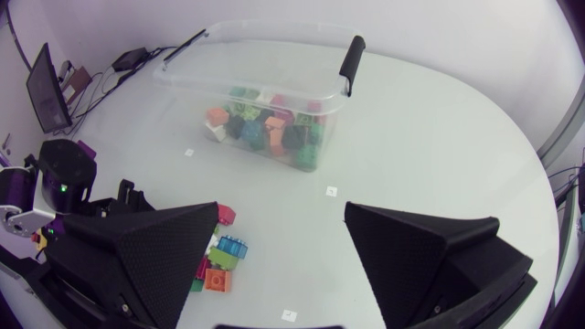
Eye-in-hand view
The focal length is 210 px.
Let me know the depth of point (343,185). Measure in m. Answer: 0.315 metres
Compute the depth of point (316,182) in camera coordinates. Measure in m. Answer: 0.324 metres
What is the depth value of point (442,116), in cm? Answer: 36.9 centimetres
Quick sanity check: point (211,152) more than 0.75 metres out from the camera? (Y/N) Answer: N
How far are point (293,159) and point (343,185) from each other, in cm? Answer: 8.8 centimetres
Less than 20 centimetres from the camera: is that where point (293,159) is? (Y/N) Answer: N
